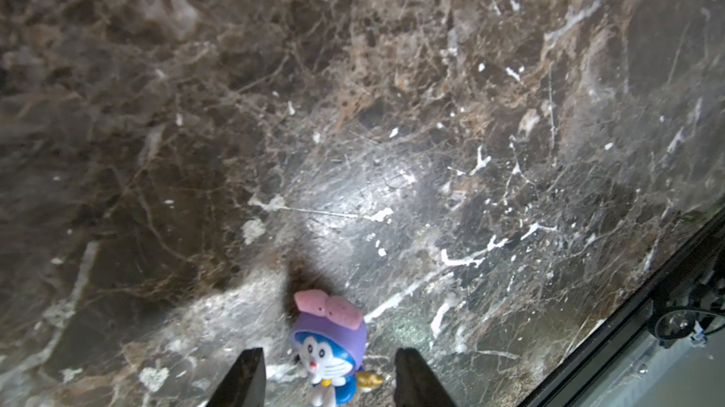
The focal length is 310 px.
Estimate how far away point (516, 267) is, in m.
0.182
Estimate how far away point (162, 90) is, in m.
0.093
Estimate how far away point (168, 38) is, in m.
0.091
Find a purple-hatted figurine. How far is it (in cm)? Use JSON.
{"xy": [330, 331], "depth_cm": 11.4}
